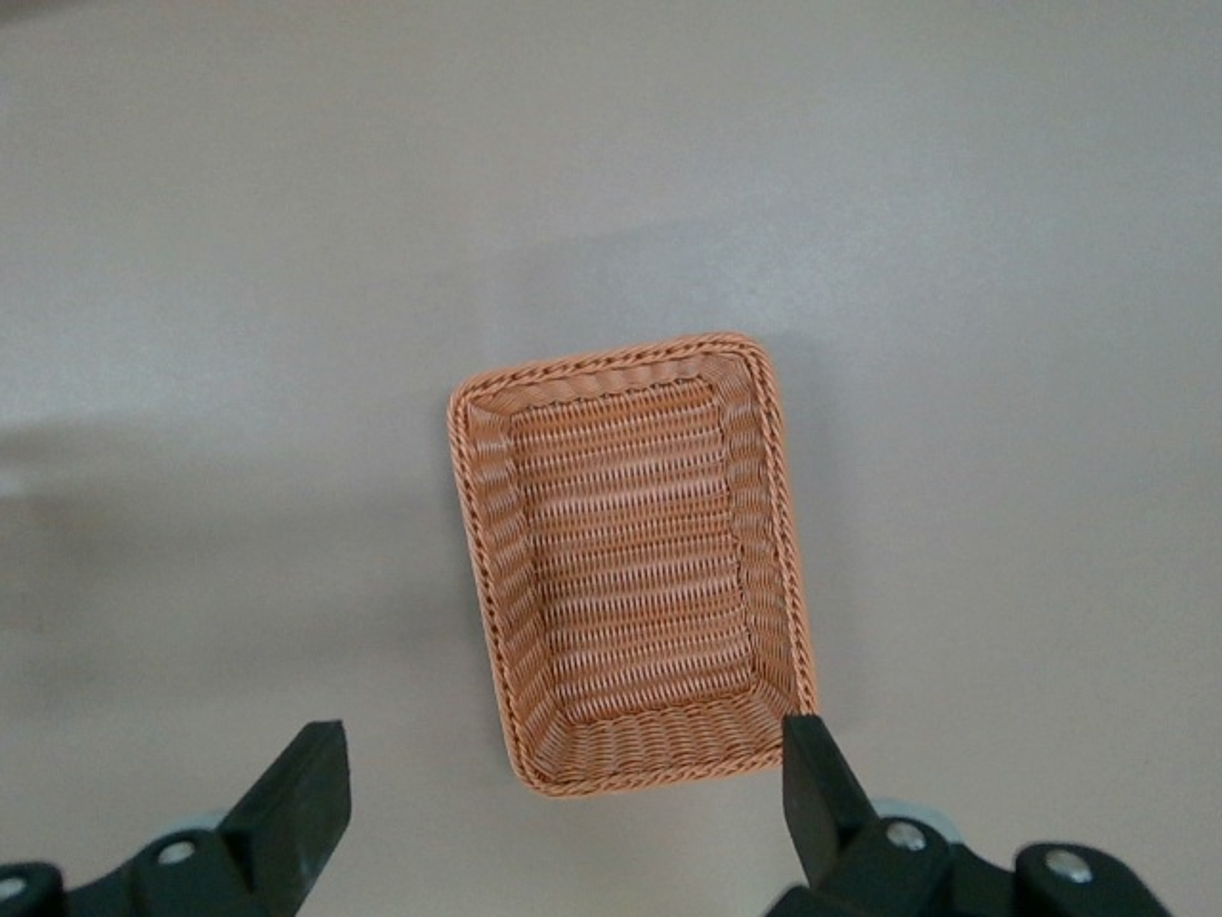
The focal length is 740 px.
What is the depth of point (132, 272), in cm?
59.8
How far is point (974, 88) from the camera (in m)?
0.561
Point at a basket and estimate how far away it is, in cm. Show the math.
Position in the image: (621, 472)
Endpoints: (603, 353), (674, 782)
Apparent span = sqrt((674 - 603)^2 + (782 - 353)^2) = 435 px
Real span: about 33.9 cm
Depth = focal length * real span / apparent span = 740 * 33.9 / 435 = 57.7 cm
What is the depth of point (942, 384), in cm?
59.1
